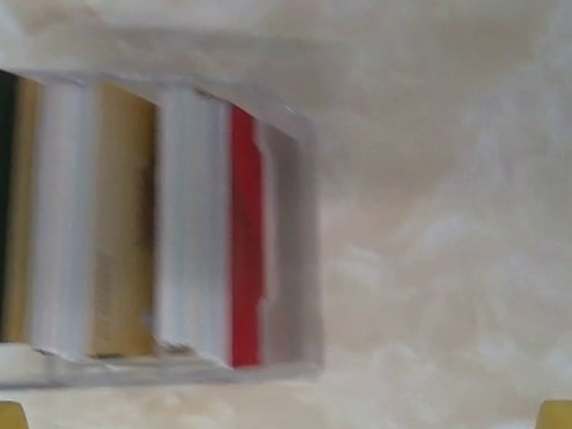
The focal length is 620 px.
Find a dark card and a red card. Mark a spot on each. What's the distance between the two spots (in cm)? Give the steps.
Dark card: pixel (0, 206), depth ≈ 18.9 cm
Red card: pixel (244, 231), depth ≈ 20.0 cm
Difference across the image ≈ 7.5 cm
Depth difference = 20.0 − 18.9 = 1.1 cm
Total distance = √(difference across the image² + depth difference²) = √(7.5² + 1.1²) = 7.6 cm
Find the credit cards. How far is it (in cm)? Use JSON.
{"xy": [121, 216], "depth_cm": 19.4}
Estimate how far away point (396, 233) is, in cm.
25.0
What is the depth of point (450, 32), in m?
0.268
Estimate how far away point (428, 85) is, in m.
0.263
